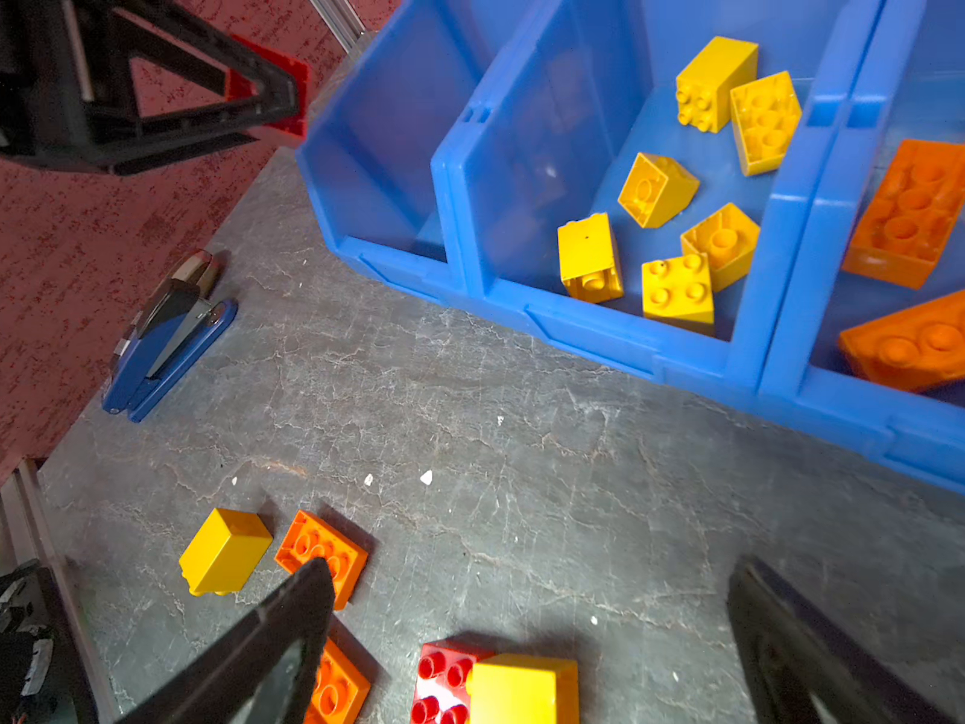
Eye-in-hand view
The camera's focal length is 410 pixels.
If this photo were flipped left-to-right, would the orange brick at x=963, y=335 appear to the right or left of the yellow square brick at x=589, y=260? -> Left
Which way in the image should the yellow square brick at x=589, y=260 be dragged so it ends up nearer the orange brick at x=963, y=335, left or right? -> Right
